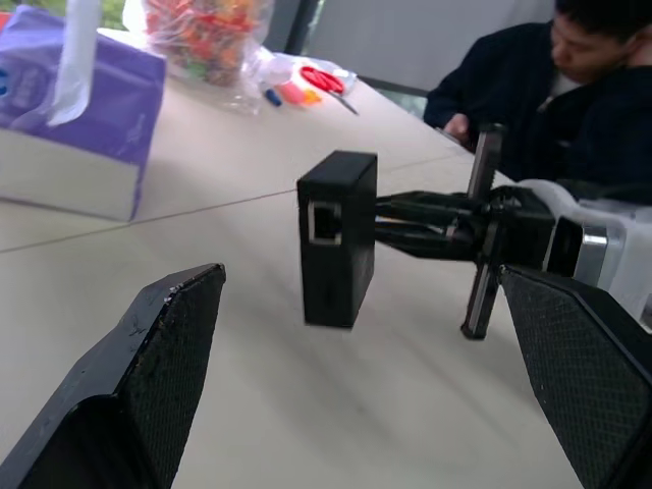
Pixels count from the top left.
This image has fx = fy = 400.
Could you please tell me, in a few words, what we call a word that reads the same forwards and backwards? A palindrome.
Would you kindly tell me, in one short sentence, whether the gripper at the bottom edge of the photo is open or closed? The gripper is open.
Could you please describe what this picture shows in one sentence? A black block with a square opening is held by a mechanical gripper over a pale table, with the camera's own black jaws in the foreground, a purple and white package, a bag of colourful items and red-handled scissors further back, and a person in dark clothing looking down.
Tell me if the person at 550,82 is beyond 200 centimeters from the camera. No.
Tell me the distance from the viewpoint to point 20,95. Report lengths in cm. Depth: 21.0 centimeters.
How far away from the viewer does point 495,236 sit (cm)? Roughly 18.9 centimeters from the viewpoint.
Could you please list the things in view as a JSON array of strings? ["black block with a square opening", "mechanical gripper holding the block", "black gripper jaws in the foreground", "pale table", "purple and white package", "clear plastic bag of colourful items", "red-handled scissors", "person in dark clothing"]
